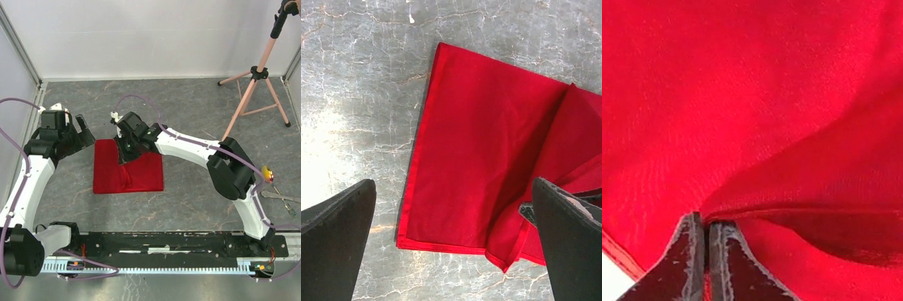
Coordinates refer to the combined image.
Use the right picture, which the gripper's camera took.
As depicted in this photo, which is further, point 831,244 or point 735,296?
point 831,244

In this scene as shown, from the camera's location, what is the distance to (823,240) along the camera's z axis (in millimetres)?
162

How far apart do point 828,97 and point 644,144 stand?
7.8 cm

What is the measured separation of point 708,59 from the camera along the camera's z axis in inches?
8.00

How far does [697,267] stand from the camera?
4.05 inches

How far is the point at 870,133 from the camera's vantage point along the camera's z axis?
0.534 ft

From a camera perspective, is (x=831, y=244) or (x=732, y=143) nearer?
(x=831, y=244)

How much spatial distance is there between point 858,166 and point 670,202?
95 mm

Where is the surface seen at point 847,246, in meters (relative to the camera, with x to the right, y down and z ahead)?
(0.027, 0.028, 0.159)

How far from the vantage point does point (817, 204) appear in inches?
6.42

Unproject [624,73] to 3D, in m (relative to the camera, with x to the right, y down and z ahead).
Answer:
(-0.051, -0.031, 0.217)

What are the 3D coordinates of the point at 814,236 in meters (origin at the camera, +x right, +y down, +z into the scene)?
(0.018, 0.025, 0.164)

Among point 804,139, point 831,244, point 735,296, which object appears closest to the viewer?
point 735,296

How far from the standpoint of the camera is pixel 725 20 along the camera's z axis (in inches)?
7.76

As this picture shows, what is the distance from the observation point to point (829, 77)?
7.46 inches

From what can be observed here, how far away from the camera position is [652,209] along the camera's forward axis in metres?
0.231

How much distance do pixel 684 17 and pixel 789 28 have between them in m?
0.040

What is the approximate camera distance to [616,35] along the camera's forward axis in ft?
0.699

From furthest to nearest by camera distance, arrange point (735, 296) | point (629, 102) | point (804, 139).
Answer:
point (629, 102) → point (804, 139) → point (735, 296)

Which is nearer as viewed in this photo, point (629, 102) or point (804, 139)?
point (804, 139)

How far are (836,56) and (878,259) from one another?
2.73 inches

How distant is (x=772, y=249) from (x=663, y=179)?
0.230 ft

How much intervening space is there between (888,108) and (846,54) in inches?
1.17
